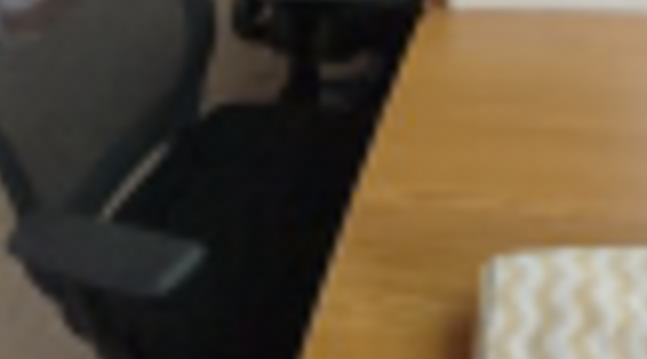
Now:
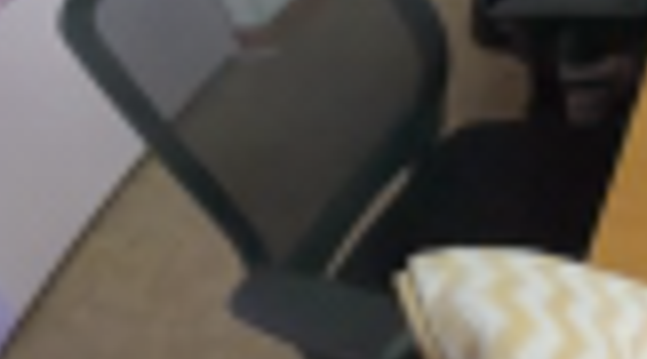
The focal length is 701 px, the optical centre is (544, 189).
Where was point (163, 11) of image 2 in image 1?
out of view
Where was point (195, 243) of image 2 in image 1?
out of view
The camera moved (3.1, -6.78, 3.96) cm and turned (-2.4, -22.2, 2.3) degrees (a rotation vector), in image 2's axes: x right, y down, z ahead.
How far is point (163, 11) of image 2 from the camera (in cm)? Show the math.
Match in image 1: out of view, so can't triangulate
Estimated depth: about 68.4 cm
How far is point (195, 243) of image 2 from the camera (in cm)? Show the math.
Match in image 1: out of view, so can't triangulate
Estimated depth: about 175.4 cm
